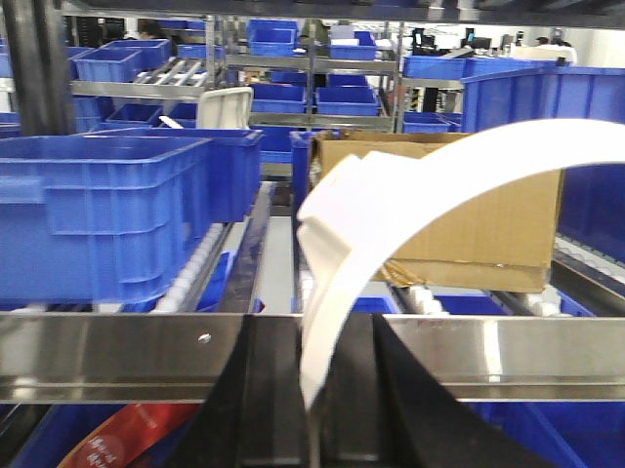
### Tell me how far into the scene the point at (153,271) sits, measured from the camera. (Unit: centimetres) Round it. Answer in JSON.
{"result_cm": 55}

### depth from camera for the stepped joint at (332,205)
(Unit: centimetres) Round it. Answer in JSON.
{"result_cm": 10}

### Please identify which of the point at (219,139) and the point at (160,346) is nearest the camera. Answer in JSON.
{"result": "point at (160,346)"}

### Please estimate how far the point at (167,219) lies from the stepped joint at (332,205). (Unit: centimetres) Round it. Answer in JSON.
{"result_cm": 51}

### What's the distance from my viewpoint to the point at (152,223)? (Unit: centimetres) Round it. Answer in JSON.
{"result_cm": 53}

